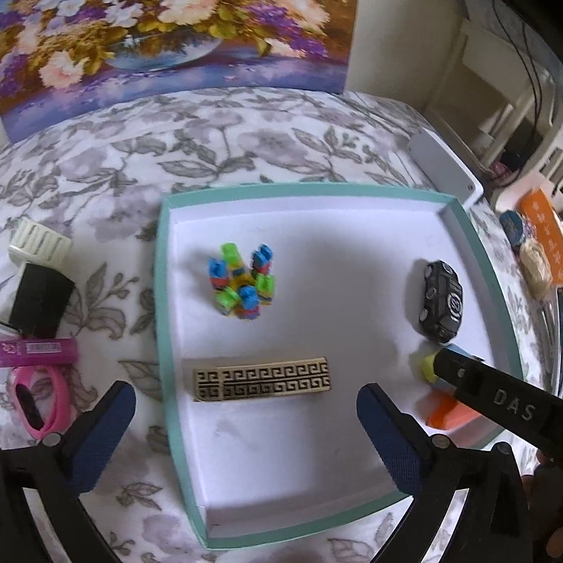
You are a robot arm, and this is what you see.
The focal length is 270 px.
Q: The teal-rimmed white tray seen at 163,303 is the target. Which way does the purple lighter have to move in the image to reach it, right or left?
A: Right.
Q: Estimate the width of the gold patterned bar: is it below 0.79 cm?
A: No.
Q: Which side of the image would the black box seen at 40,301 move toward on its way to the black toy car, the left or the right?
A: Right.
